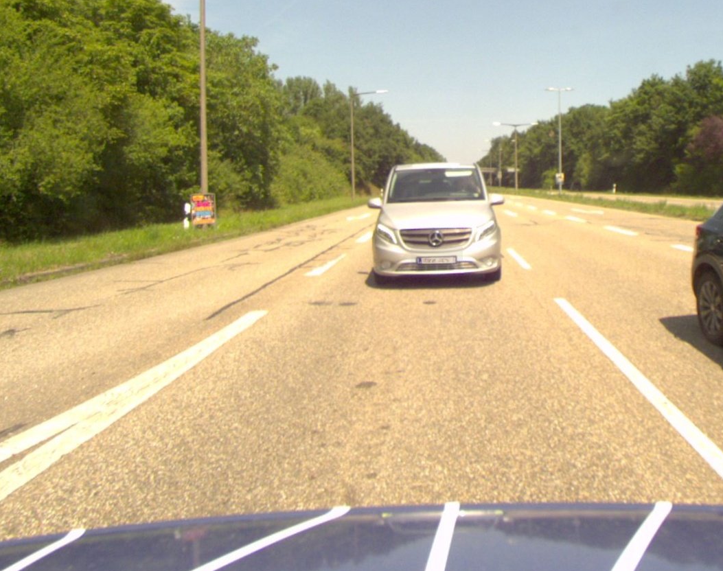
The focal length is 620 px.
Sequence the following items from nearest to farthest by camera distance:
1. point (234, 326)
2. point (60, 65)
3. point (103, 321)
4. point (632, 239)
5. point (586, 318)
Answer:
point (586, 318), point (234, 326), point (103, 321), point (632, 239), point (60, 65)

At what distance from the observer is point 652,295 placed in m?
8.16

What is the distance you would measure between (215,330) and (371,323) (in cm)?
180

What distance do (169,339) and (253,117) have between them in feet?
101

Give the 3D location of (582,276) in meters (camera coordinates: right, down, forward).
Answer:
(3.73, -0.14, 10.04)

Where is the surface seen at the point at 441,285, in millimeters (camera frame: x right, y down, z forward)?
(1322, -17, 9767)

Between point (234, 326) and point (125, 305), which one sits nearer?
point (234, 326)

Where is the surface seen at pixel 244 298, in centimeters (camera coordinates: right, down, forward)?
(-161, 14, 973)

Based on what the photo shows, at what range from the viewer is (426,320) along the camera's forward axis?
7527mm

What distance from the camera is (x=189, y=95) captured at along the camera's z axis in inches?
1005

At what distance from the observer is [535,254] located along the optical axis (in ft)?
43.1

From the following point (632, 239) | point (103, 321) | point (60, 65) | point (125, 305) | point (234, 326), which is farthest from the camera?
point (60, 65)

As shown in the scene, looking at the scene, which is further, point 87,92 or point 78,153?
point 87,92

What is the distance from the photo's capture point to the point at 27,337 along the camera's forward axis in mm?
7992

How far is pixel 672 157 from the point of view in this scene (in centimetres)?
6025

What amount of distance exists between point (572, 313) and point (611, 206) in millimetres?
25853

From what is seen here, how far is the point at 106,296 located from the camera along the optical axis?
10.4m

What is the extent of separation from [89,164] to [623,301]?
508 inches

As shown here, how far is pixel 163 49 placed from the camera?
25.7m

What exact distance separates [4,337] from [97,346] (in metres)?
1.44

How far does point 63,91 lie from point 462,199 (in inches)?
486

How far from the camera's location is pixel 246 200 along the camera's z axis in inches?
1431

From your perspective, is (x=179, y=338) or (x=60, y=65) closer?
(x=179, y=338)
